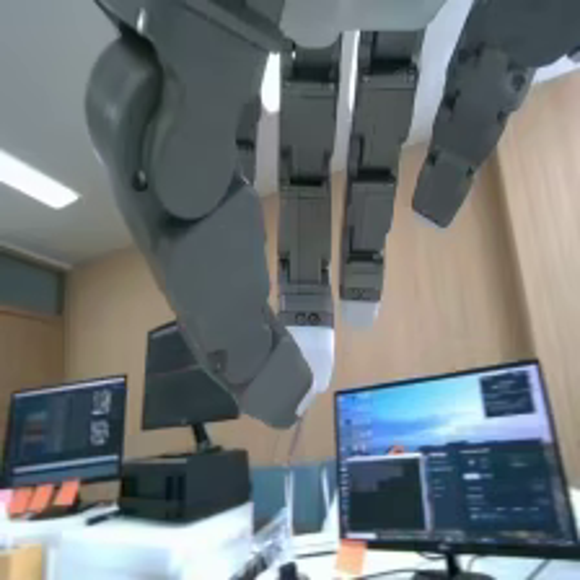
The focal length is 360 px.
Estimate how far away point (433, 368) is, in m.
2.536
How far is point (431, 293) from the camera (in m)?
2.621
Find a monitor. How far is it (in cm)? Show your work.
Pixel: (469, 462)
Edges: (340, 490), (558, 456)
Apparent size = √((558 - 340)² + (490 - 456)²) = 221 px
Actual size ≈ 52.2 cm
Depth = focal length × actual size / apparent size = 360 × 52.2 / 221 = 85.0 cm
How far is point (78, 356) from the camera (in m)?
3.960
